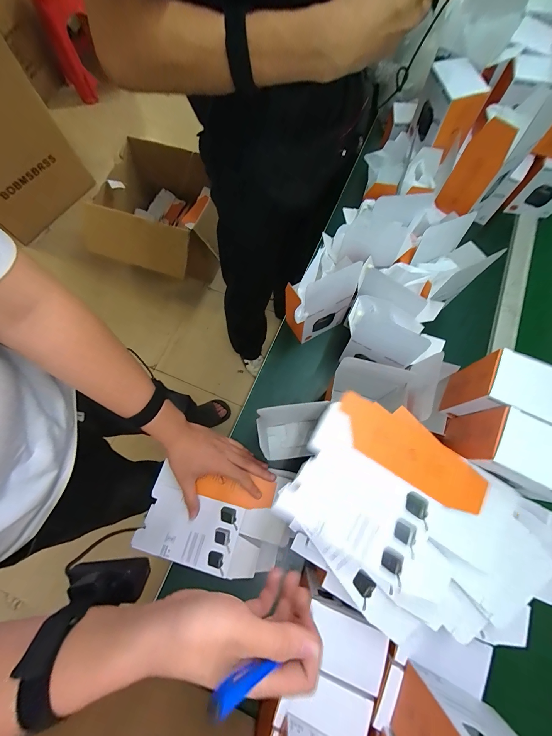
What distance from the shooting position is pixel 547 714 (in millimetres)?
378

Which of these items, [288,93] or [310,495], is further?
[288,93]

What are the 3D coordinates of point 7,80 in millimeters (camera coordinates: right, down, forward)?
(-1177, -1258, 1245)

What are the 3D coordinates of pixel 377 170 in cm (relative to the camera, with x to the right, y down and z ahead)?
(18.1, -35.3, 50.9)

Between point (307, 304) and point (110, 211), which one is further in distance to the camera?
point (110, 211)

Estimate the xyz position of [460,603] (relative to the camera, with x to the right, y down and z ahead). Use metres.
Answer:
(0.191, 0.244, 0.294)

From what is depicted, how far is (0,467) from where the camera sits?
0.319 metres

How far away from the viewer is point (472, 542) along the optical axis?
1.000 feet

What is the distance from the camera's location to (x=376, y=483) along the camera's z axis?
12.40 inches

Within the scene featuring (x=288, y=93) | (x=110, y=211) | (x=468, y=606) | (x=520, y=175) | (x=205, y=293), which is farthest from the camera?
(x=205, y=293)

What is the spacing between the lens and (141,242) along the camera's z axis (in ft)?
3.958

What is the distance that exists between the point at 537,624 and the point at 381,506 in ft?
1.203

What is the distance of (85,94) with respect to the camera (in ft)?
6.165

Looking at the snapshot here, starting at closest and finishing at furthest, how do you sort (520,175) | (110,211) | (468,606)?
1. (468,606)
2. (520,175)
3. (110,211)

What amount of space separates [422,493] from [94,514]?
1.785 feet

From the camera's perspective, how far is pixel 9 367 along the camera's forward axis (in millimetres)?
332

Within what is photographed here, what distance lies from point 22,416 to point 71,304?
0.171 meters

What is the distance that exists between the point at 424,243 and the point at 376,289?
0.456ft

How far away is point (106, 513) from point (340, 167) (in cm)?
75.1

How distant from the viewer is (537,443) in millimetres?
293

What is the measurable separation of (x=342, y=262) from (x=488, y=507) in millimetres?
382

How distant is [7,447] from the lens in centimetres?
32.5
